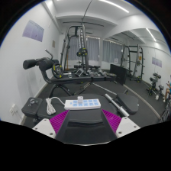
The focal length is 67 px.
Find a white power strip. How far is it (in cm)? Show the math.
Location: (82, 104)
Endpoints: (65, 105), (100, 103)
Apparent size = √((100 − 65)² + (105 − 103)²) = 35 px
True size ≈ 29.1 cm
Depth = focal length × true size ÷ apparent size = 67 × 29.1 ÷ 35 = 55.7 cm
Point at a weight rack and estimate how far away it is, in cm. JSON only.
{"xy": [86, 59], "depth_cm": 227.5}
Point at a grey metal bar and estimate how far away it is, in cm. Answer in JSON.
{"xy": [116, 104], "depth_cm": 62.7}
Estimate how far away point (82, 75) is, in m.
1.177
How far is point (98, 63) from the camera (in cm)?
488.4
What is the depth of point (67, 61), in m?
4.382
